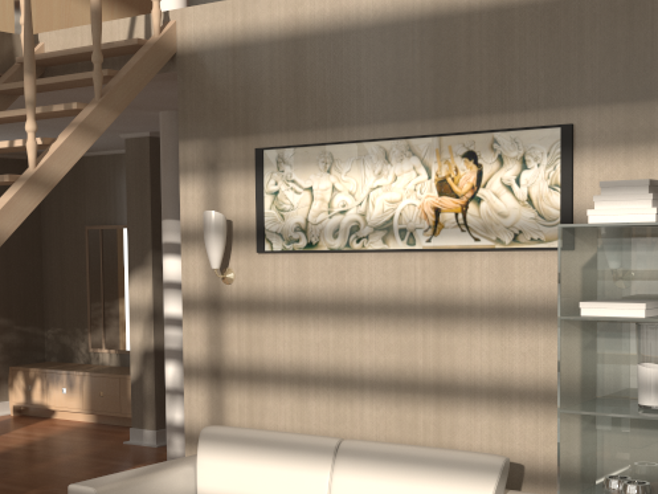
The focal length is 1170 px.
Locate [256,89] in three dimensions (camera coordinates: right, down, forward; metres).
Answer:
(-0.34, -0.73, 5.54)

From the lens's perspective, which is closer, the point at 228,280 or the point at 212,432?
the point at 212,432

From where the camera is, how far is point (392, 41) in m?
5.14

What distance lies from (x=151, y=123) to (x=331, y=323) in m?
3.42

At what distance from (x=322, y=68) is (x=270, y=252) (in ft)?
2.84

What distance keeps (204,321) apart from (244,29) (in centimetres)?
140

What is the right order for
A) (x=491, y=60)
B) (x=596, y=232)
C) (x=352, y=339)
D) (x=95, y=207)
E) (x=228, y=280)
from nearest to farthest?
(x=596, y=232) → (x=491, y=60) → (x=352, y=339) → (x=228, y=280) → (x=95, y=207)

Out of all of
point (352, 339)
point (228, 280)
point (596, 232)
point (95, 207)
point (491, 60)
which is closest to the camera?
point (596, 232)

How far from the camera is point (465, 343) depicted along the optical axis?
16.3 feet

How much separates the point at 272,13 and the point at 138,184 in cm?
373

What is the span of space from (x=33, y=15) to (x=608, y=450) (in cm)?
508

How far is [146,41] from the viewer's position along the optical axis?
18.7 ft

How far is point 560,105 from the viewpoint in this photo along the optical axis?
474 centimetres

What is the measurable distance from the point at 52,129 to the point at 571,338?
5.29 m

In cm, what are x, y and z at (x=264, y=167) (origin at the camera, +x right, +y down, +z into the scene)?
(-30, -37, 550)

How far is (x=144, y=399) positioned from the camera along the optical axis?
29.4 ft

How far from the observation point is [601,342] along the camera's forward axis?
14.3 ft

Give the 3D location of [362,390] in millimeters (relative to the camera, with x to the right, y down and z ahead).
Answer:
(147, 639, 5240)

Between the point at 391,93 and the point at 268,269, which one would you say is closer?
the point at 391,93

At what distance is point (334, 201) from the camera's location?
529 cm

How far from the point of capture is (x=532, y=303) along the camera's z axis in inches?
189

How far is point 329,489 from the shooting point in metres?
4.77

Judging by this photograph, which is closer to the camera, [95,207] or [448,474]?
[448,474]
